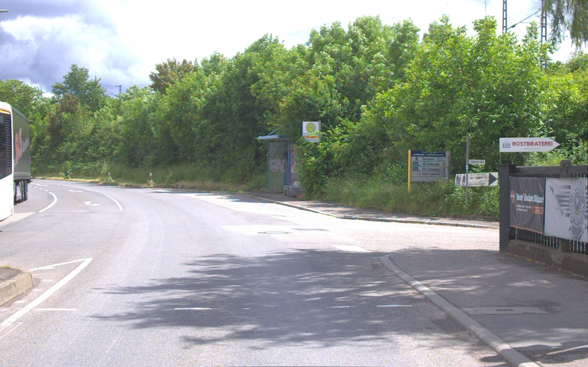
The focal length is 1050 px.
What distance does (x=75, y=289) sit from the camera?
12.8 m

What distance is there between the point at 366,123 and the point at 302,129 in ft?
13.3

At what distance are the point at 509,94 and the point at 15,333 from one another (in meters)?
29.0

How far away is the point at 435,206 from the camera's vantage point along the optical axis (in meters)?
34.3

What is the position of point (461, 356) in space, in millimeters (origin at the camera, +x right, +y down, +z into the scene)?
(1350, 1394, 8342)

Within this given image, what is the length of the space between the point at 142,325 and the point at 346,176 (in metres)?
35.5

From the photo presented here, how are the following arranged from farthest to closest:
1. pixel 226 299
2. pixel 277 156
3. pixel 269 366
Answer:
pixel 277 156
pixel 226 299
pixel 269 366

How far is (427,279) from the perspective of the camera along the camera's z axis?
13.3 meters

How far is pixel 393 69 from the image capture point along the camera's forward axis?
40.8 m

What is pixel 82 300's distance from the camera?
38.4ft

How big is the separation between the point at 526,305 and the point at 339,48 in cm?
3991

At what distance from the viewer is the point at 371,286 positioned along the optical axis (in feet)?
42.3

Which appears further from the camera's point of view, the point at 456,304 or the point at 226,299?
the point at 226,299

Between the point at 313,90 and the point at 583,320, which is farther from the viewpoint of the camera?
the point at 313,90

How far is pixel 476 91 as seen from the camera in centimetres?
3586

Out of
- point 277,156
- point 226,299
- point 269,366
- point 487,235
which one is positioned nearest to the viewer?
point 269,366

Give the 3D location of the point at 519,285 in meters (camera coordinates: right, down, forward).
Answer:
(2.70, 1.25, 12.44)

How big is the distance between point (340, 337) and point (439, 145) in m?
27.6

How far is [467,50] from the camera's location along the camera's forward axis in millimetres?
34893

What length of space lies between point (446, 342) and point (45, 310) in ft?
14.2

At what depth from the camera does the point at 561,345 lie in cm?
835

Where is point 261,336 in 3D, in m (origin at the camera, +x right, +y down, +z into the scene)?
(-0.27, 1.38, 9.28)

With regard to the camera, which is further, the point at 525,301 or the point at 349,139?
the point at 349,139
